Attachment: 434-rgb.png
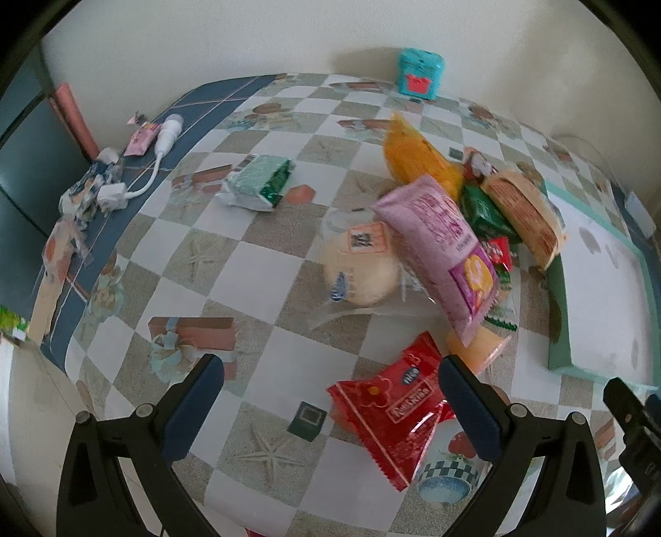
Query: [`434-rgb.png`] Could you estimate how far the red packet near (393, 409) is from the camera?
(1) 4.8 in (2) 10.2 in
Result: 1
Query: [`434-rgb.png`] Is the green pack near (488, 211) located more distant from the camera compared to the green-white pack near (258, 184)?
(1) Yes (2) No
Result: 2
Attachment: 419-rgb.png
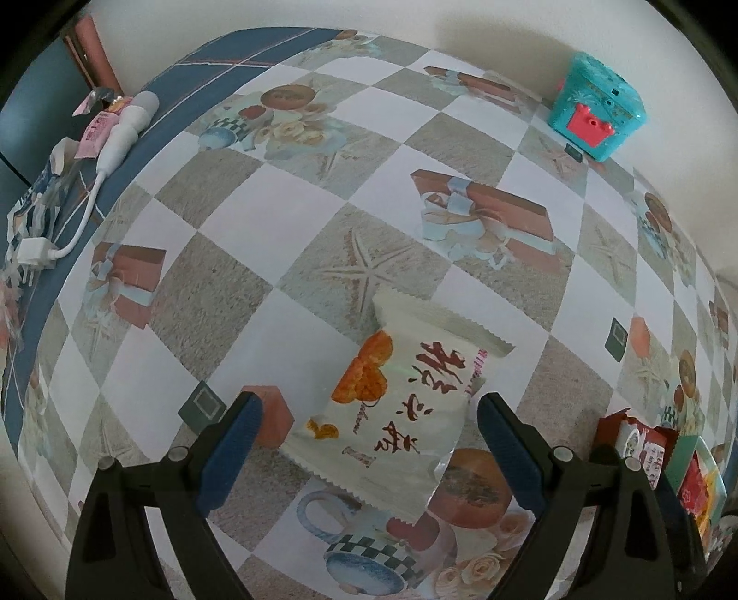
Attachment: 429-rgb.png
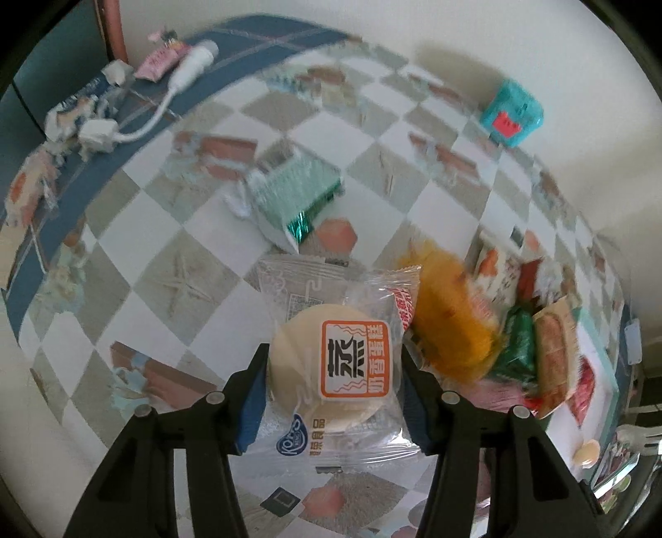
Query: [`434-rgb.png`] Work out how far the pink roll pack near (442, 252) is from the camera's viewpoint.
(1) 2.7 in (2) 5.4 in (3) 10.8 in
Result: 2
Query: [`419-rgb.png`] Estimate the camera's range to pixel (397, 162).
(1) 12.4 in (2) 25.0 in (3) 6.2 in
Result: 3
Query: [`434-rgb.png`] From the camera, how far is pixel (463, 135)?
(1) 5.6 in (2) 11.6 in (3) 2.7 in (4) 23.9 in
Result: 2
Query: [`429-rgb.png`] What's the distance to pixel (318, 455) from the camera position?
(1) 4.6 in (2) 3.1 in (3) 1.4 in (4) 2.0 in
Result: 2
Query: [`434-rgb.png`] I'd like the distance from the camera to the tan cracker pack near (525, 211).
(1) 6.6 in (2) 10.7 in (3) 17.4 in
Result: 1
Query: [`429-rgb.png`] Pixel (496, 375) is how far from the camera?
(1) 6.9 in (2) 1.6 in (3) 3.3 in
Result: 1
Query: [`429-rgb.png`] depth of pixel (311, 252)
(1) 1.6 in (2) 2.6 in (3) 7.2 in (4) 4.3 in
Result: 3
